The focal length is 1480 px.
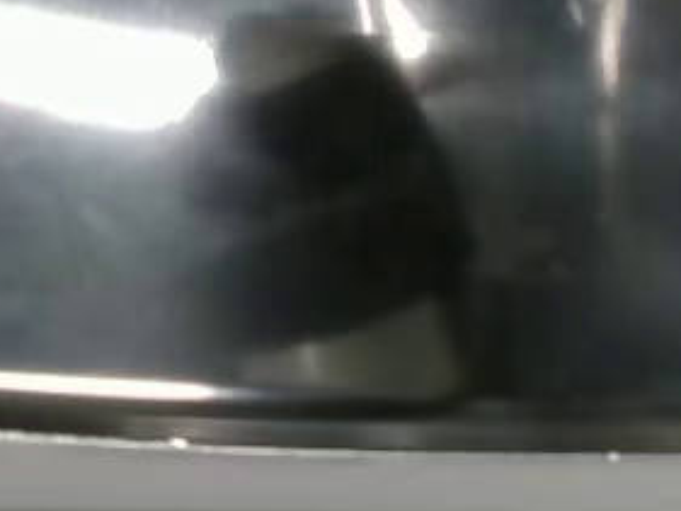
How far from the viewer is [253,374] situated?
0.125 m

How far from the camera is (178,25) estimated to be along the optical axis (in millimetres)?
147

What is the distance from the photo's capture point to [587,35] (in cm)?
14.0

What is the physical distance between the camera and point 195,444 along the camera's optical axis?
0.117 metres

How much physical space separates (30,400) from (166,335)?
0.042 feet

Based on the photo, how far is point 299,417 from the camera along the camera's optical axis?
0.402ft

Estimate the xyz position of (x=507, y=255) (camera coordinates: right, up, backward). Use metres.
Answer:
(0.015, 0.000, -0.128)

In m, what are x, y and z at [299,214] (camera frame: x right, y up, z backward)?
(-0.004, 0.004, -0.134)

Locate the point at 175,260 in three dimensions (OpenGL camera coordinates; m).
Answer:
(-0.015, 0.000, -0.133)

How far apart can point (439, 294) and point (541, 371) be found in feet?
0.038

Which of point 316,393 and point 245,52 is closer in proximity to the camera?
point 316,393

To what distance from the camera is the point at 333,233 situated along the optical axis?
13.2 cm

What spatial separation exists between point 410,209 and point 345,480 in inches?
1.02

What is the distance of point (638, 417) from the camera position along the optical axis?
119 millimetres

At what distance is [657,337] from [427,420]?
0.067 feet

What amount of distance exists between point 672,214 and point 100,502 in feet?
0.191

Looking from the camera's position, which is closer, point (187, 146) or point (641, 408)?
point (641, 408)

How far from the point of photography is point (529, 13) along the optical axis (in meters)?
0.142

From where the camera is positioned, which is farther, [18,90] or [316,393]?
[18,90]

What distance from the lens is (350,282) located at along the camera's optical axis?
0.423 feet

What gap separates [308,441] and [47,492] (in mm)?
33
